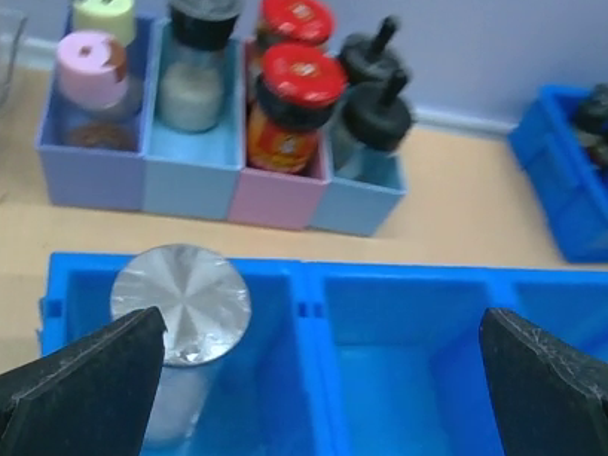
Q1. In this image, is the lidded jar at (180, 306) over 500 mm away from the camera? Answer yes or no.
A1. no

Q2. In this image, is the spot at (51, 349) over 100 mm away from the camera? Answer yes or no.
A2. yes

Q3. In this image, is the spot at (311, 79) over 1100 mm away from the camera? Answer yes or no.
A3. no

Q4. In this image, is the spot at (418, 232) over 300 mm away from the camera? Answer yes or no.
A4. yes

